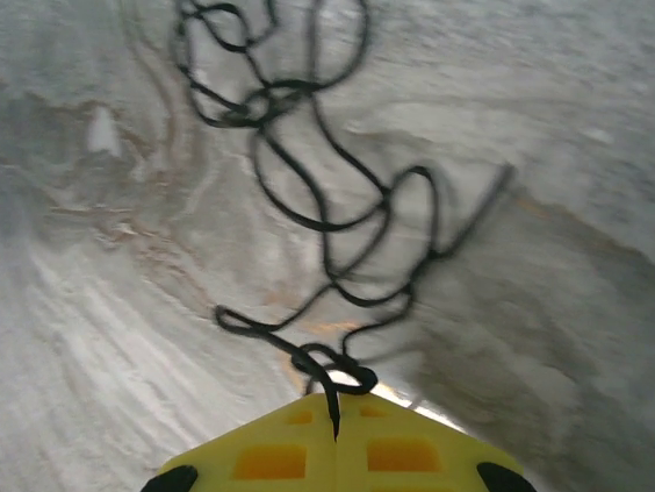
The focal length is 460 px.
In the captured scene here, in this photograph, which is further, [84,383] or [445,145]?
[84,383]

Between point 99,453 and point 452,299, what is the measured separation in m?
0.174

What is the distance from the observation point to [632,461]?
0.261 feet

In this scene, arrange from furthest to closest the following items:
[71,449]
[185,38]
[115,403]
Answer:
[71,449] → [115,403] → [185,38]

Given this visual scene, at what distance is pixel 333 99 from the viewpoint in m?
0.109

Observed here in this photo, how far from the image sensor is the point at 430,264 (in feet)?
0.322

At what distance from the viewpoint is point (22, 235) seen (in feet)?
0.712

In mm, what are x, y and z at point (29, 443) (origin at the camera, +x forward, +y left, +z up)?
(234, 154, -102)

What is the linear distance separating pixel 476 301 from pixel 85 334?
0.166 metres

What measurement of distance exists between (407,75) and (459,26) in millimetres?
14

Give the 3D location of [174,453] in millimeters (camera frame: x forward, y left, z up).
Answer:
(160, 54, -73)

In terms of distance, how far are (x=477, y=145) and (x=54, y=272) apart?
0.191 metres

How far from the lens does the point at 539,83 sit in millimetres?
83

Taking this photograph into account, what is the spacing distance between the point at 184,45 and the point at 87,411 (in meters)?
0.155

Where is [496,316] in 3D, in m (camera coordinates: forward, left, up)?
(0.091, -0.034, -0.014)

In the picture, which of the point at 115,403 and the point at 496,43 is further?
the point at 115,403

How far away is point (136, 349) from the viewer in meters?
0.168

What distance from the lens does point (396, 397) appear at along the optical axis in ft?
0.348

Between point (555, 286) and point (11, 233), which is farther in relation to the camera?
point (11, 233)

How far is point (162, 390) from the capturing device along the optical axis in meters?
0.161

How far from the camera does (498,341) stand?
3.59 inches

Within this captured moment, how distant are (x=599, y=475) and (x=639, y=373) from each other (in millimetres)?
21

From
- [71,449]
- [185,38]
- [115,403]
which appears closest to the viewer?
[185,38]
